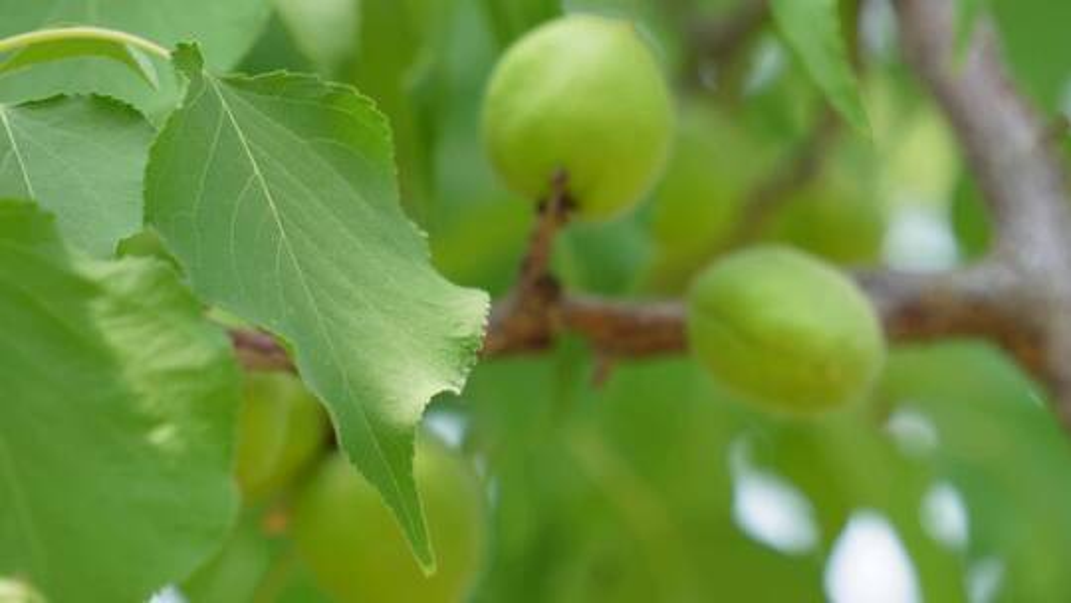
The green leaf at column 318, row 254, length end to end?
Answer: 80mm
Estimate how far from the lens the green leaf at column 318, row 254 is.
Answer: 408mm
What would you say the width of the green peach at column 580, row 114 is?
Answer: 32mm
Depth reading at the brown branch at column 669, row 322?
Answer: 544mm
